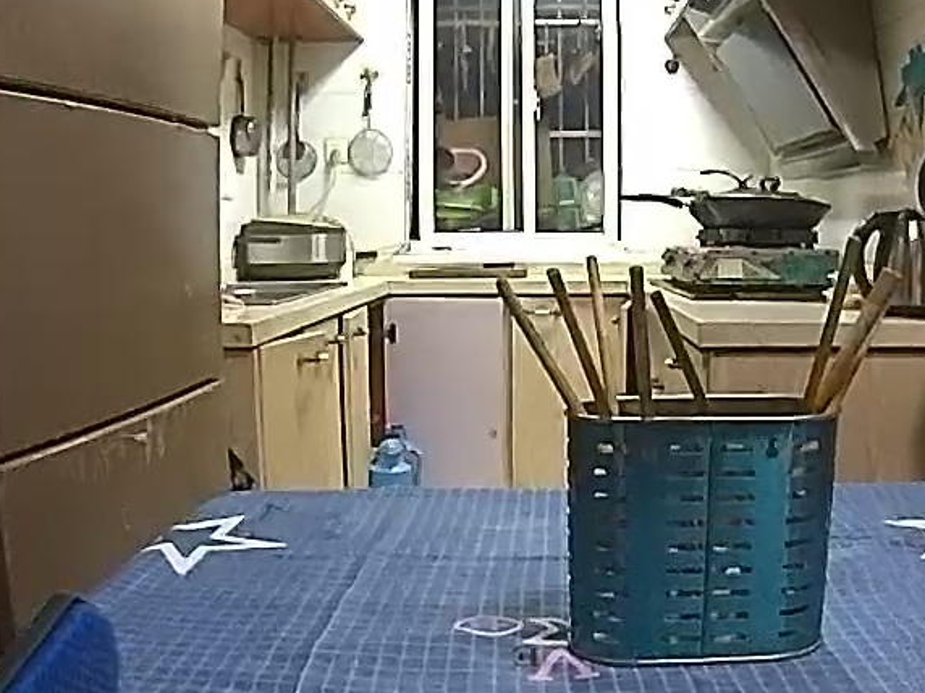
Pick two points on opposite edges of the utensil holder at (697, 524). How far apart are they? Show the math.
Actual size ≈ 14.3 cm
Opposite edges: (570, 530), (828, 530)
Apparent size = 828 - 570 = 258 px
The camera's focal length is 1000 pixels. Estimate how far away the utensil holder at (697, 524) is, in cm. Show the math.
Depth = focal length * actual size / apparent size = 1000 * 14.3 / 258 = 55.4 cm
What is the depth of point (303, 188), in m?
3.538
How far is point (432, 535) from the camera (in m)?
0.770
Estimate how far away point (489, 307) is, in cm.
316.9
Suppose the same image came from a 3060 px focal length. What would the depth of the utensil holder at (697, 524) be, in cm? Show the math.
Depth = focal length * actual size / apparent size = 3060 * 14.3 / 258 = 169.6 cm
